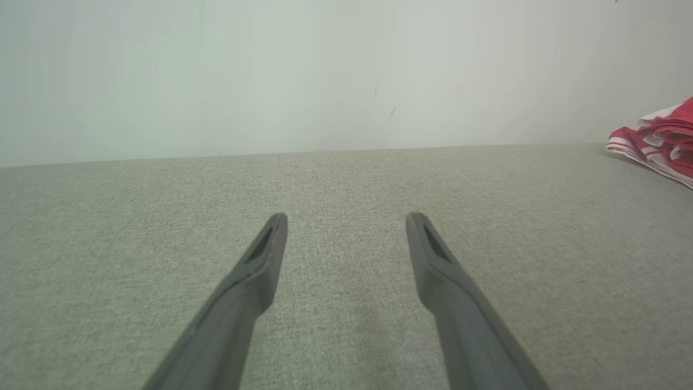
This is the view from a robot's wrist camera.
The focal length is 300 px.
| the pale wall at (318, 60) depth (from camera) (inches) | 17 |
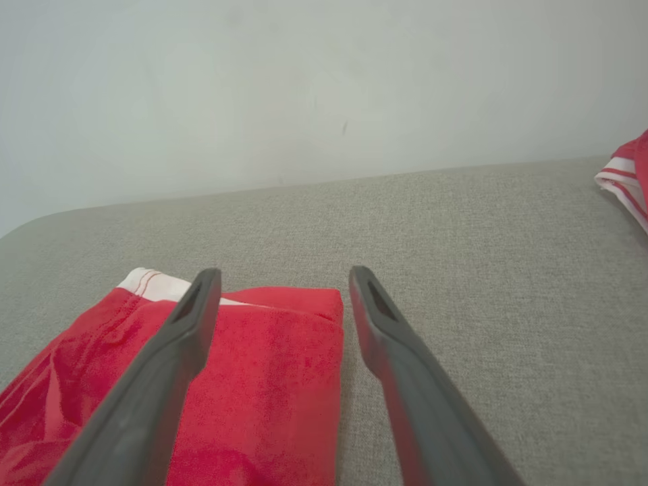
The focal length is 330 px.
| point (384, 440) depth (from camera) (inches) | 6 |
